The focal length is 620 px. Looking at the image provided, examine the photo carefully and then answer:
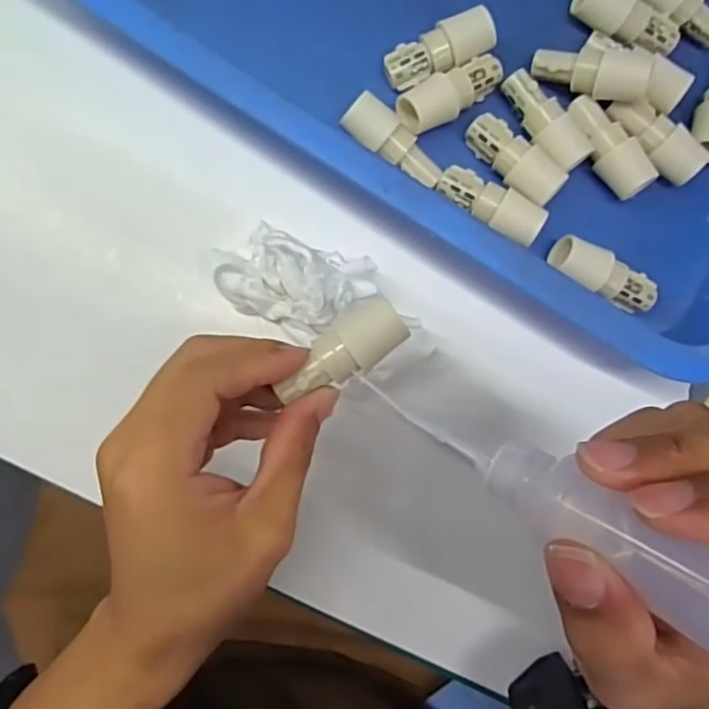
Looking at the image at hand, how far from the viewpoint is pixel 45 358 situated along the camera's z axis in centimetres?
34.0

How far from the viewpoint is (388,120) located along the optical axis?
0.29 meters

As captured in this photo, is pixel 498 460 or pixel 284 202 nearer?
pixel 498 460

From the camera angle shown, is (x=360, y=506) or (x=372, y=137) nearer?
(x=372, y=137)

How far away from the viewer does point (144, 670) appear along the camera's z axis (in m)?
0.22

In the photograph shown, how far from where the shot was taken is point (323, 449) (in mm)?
323

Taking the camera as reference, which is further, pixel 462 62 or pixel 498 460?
pixel 462 62

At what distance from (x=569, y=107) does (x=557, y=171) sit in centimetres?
4.1

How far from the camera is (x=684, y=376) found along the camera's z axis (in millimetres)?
284

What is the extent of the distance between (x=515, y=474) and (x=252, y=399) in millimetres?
108

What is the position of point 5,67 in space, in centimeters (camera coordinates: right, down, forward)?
(-17.7, -14.5, 30.2)

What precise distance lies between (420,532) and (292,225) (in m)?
0.17

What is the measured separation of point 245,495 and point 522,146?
206 millimetres

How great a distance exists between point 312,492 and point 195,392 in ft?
0.45

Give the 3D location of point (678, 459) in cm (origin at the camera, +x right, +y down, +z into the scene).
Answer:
(8.2, 2.6, 16.0)

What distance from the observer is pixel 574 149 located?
11.64 inches

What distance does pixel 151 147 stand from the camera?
31.5 centimetres

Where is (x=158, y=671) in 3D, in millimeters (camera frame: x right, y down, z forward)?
(-70, 113, 221)

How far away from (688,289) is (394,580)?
0.21 metres

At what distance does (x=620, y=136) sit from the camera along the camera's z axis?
302 millimetres

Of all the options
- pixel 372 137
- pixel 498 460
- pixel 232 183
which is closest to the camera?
pixel 498 460

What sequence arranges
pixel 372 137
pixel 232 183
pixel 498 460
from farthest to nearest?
pixel 232 183 > pixel 372 137 > pixel 498 460

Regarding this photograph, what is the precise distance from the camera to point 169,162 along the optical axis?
31.7 centimetres
